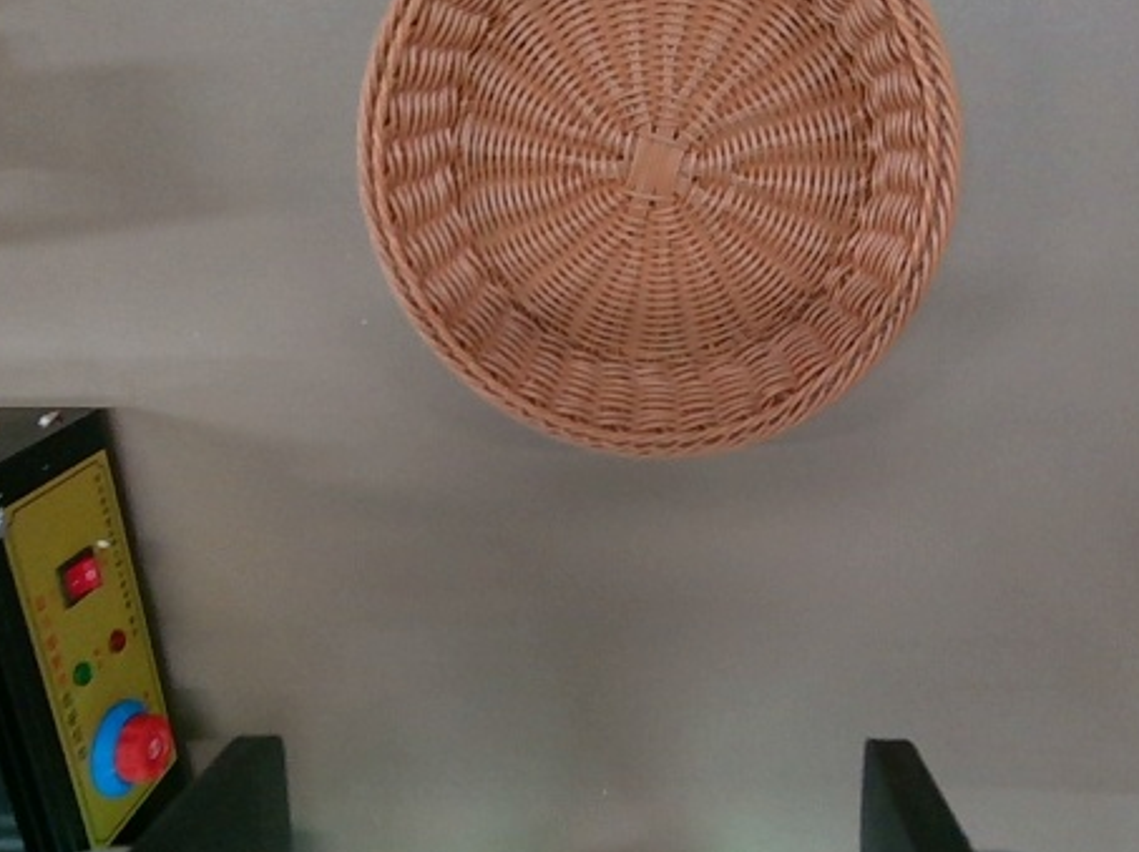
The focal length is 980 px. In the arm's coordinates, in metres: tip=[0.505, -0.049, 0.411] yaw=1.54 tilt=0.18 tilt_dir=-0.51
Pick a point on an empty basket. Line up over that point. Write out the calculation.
Empty basket: pixel (665, 139)
Where the gripper would land: (687, 305)
Error right in the image ~ -0.012 m
Error up in the image ~ 0.089 m
Image right, in the arm's axes = (cos(yaw), sin(yaw)) = (cos(1.54), sin(1.54)) = (0.031, 1.000)
Image up, in the arm's axes = (-sin(yaw), cos(yaw)) = (-1.000, 0.031)
Move = error right * image right + error up * image up = -0.012 * (0.031, 1.000) + 0.089 * (-1.000, 0.031) = (-0.089, -0.009) m
New position = tip + move = (0.505, -0.049) + (-0.089, -0.009) = (0.416, -0.058) m
Length of the move = sqrt((-0.089)**2 + (-0.009)**2) = 0.089 m
Lined up before moving (within 0.02 m)? 0.089 >= 0.02, so no
